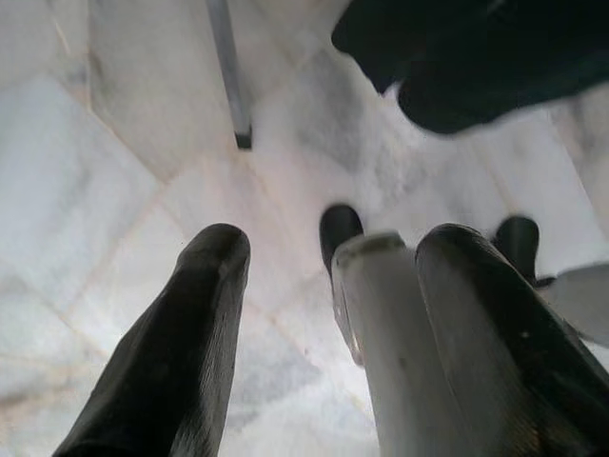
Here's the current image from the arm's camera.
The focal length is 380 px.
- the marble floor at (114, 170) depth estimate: 0.599 meters.
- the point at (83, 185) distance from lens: 0.602 meters.
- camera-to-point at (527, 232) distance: 0.610 meters.
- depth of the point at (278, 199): 0.606 meters.
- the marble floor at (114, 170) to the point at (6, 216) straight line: 0.192 meters.
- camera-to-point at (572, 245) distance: 0.625 meters.
